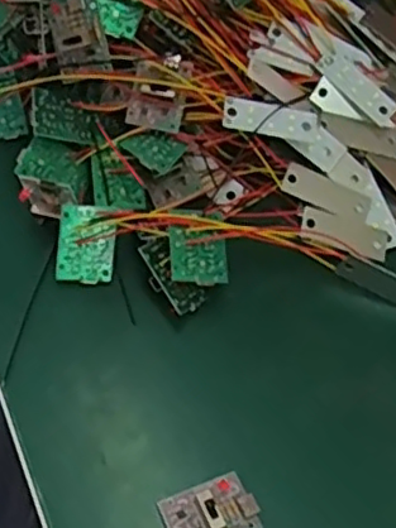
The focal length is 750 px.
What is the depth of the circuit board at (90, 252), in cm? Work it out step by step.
Edge pixels: (86, 205), (86, 284)
True size ~ 3.6 cm
Size in the image = 284 - 205 = 79 px
Distance from the camera = focal length * true size / size in the image = 750 * 3.6 / 79 = 34.2 cm
